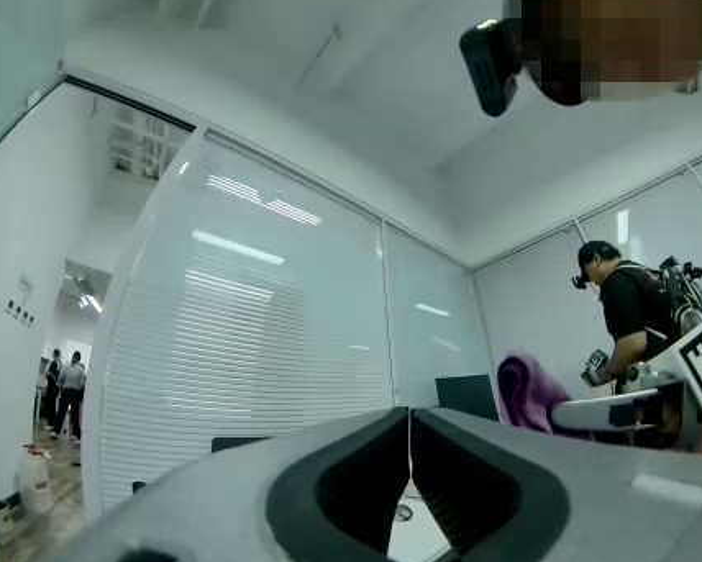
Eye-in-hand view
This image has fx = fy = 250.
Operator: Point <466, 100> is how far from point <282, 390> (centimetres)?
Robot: 291 centimetres
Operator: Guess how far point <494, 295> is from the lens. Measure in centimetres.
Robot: 203 centimetres
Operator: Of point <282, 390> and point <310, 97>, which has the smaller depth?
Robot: Point <282, 390>
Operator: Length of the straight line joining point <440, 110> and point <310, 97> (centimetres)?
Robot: 133 centimetres
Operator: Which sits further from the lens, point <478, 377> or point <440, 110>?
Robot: Point <440, 110>
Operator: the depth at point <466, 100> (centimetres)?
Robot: 204 centimetres
